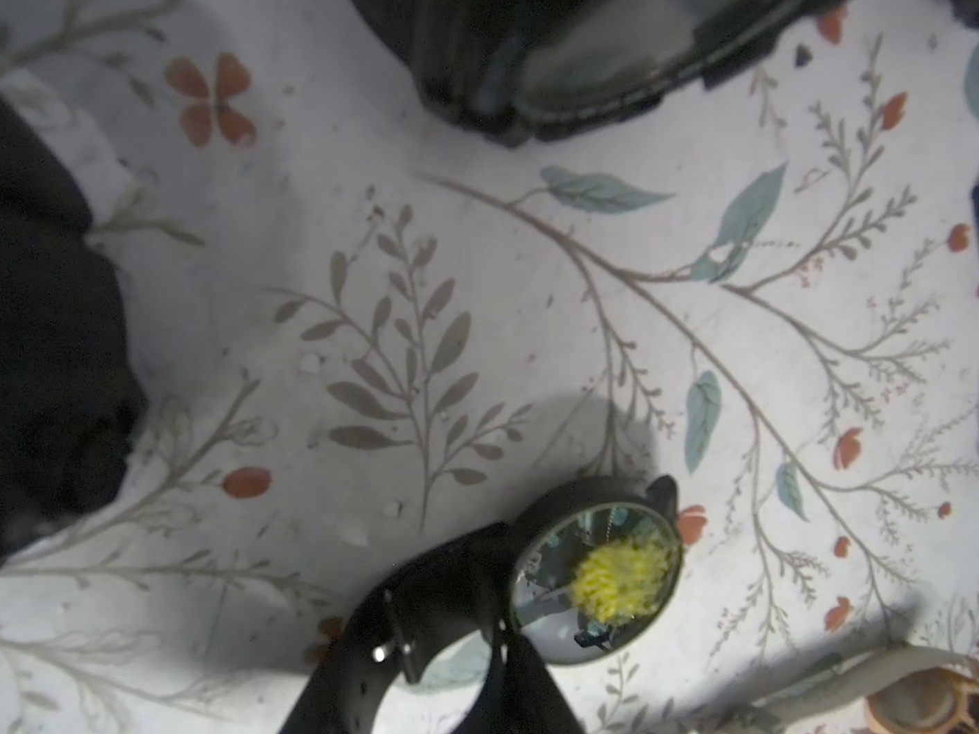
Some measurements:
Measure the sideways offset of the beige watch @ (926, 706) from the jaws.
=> Close to 15.5 centimetres right.
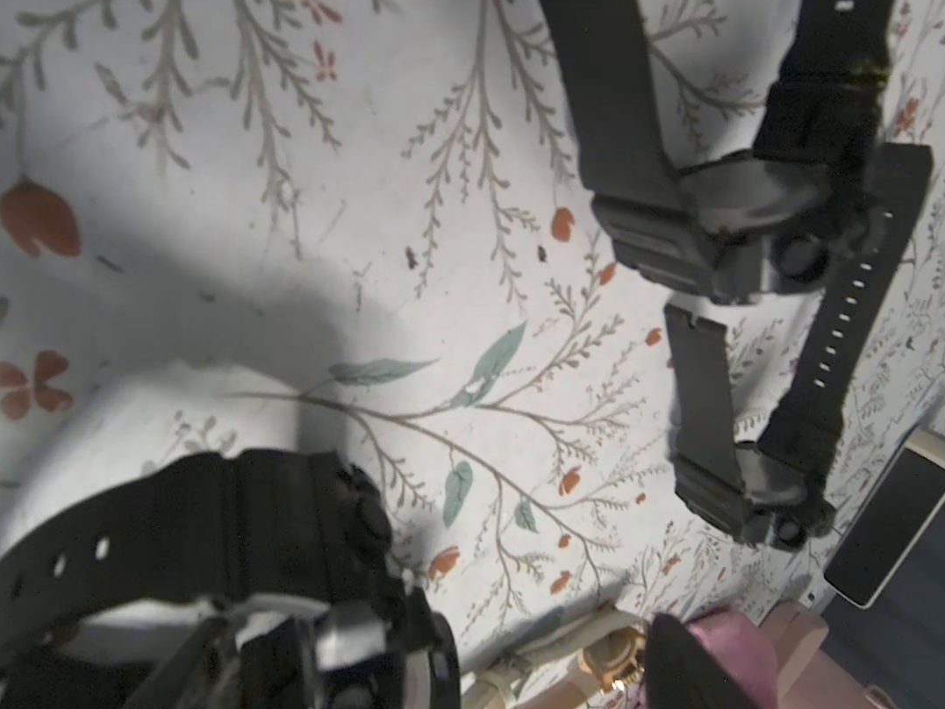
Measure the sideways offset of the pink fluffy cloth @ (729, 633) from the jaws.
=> Close to 18.8 centimetres right.
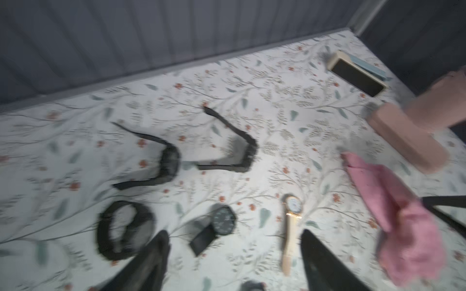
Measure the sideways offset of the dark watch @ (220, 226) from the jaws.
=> Close to 1.8 centimetres left.
